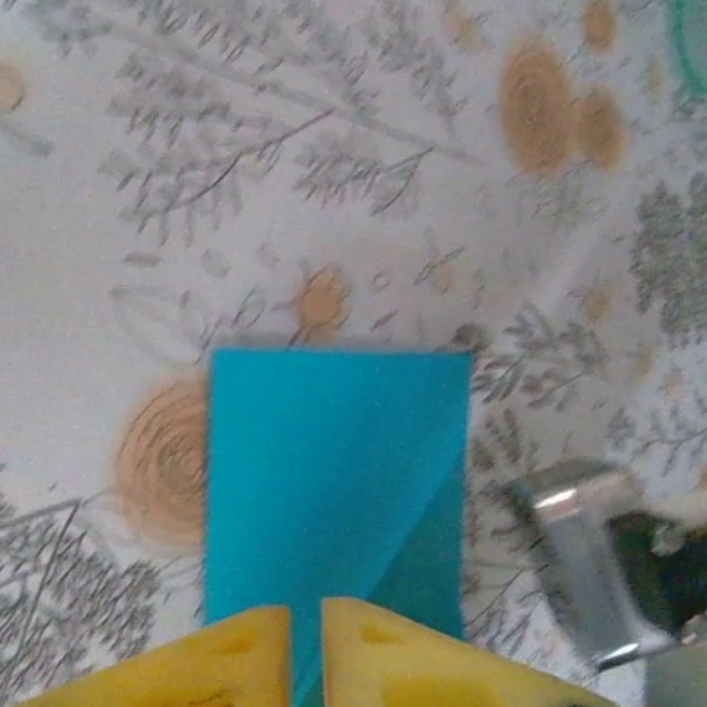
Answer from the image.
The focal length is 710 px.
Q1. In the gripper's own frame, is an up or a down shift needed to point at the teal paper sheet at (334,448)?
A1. Down.

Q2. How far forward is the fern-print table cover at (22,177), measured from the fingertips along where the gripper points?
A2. 7.3 centimetres.

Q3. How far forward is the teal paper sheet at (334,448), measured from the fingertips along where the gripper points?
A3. 9.0 centimetres.

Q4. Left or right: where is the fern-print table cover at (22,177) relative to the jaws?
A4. Left.

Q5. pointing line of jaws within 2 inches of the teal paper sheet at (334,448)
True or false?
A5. True.

